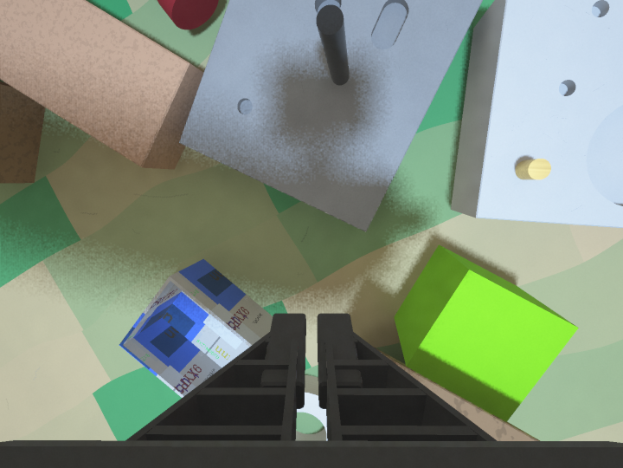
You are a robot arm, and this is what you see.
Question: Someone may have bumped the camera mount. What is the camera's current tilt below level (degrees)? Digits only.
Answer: 78

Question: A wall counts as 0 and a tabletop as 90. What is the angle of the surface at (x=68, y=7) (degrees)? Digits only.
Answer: 90

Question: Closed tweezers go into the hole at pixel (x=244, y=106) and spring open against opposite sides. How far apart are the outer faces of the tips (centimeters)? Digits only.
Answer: 0.9

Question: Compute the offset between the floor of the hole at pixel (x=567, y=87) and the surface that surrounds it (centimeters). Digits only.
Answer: 0.6

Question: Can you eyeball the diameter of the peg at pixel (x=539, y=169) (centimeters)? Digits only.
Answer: 0.9

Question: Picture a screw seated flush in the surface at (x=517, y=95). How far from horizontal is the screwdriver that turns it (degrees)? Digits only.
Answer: 90

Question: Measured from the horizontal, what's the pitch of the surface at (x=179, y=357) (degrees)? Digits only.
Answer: 90

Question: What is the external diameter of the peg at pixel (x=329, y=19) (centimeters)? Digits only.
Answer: 0.9

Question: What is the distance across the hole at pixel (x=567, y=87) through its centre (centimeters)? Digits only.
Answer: 0.7

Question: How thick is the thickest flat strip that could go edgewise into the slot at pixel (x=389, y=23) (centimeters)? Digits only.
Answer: 1.3

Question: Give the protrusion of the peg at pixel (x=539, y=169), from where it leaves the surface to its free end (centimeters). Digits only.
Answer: 1.2

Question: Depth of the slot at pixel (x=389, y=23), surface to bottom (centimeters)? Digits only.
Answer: 0.5

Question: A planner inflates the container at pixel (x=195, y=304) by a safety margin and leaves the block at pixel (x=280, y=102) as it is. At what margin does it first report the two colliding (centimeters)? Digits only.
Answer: 6.9

